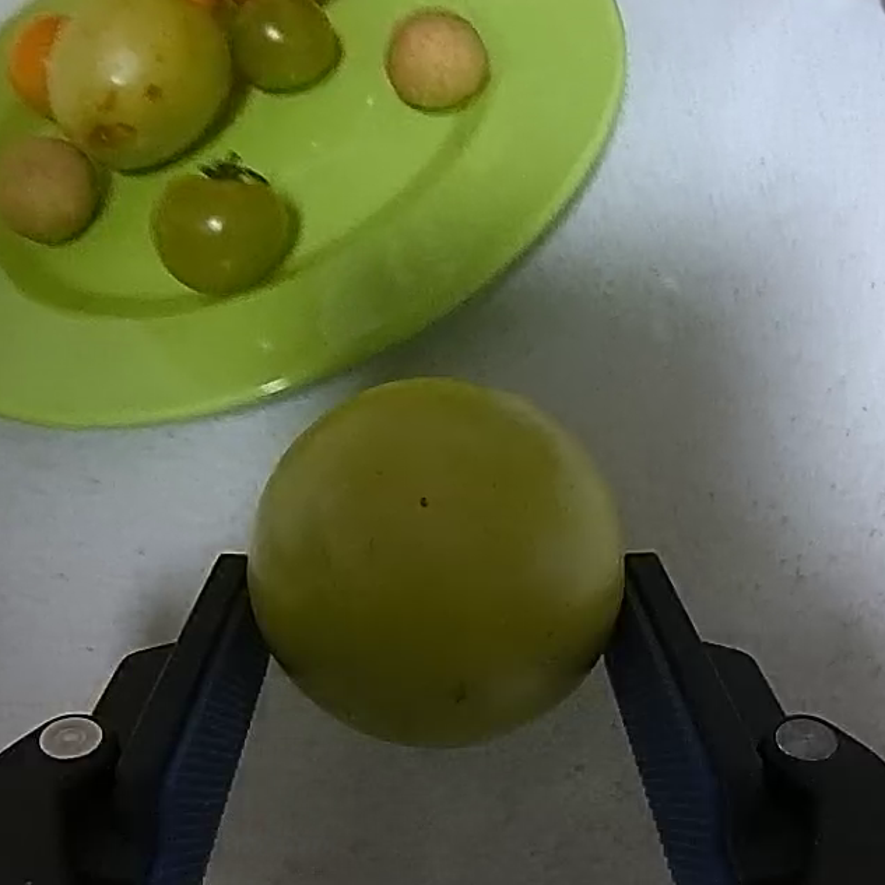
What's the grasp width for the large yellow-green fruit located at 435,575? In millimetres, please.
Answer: 46 mm
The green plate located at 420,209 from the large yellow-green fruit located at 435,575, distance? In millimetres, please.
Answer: 114 mm
